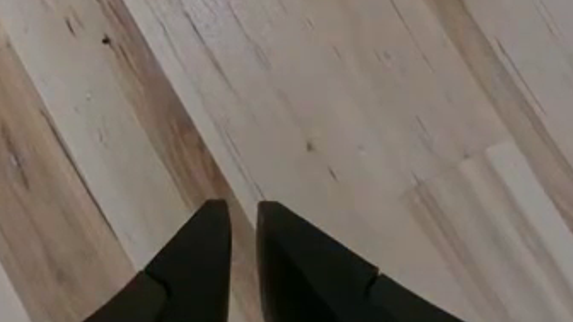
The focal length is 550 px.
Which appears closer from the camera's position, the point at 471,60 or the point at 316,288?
the point at 316,288

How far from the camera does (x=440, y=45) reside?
7.67 inches

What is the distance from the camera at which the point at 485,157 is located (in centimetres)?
19.5

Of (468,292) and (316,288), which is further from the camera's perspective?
(468,292)

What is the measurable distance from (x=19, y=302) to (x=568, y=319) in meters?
0.188

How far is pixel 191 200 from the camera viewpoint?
19.4cm

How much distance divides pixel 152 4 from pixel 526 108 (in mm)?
132

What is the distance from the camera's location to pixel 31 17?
7.56 inches

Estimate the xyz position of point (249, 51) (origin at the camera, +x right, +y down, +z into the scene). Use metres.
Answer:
(-0.013, -0.038, 0.194)

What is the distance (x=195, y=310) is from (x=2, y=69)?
168 mm

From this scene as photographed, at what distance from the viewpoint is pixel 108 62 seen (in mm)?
193

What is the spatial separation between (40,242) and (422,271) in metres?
0.135

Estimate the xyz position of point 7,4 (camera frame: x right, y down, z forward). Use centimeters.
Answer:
(-10.5, -5.9, 19.2)

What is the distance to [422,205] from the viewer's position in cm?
19.5

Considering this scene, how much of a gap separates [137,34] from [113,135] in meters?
0.038

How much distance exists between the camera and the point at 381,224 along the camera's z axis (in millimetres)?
195

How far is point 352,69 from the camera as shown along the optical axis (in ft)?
0.637

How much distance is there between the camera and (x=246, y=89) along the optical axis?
0.636 ft

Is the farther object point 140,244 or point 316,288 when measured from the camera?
point 140,244

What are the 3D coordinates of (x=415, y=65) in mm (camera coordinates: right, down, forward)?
(42, -32, 195)

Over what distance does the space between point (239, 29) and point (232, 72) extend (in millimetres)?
15
